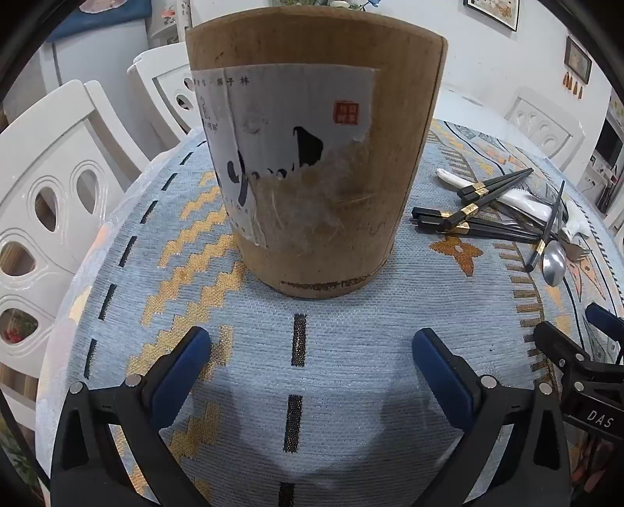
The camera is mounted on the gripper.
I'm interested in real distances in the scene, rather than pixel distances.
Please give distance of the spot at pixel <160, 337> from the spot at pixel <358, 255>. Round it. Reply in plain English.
Measured in 3D, the distance from the spot at pixel <160, 337> to the spot at pixel <358, 255> is 11 cm.

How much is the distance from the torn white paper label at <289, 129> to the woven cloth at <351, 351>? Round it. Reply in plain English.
Between the torn white paper label at <289, 129> and the woven cloth at <351, 351>, the distance is 9 cm.

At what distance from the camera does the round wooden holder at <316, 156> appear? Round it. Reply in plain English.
Measured from the camera, the round wooden holder at <316, 156> is 6 cm away.

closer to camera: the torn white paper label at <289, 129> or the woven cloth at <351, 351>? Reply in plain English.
For the torn white paper label at <289, 129> versus the woven cloth at <351, 351>, closer to the camera is the torn white paper label.

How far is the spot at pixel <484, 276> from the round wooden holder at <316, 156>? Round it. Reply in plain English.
Taking depth into account, the spot at pixel <484, 276> and the round wooden holder at <316, 156> are 14 cm apart.

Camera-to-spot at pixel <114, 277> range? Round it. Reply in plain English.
Along the camera's viewing axis, the spot at pixel <114, 277> is 12 cm out.

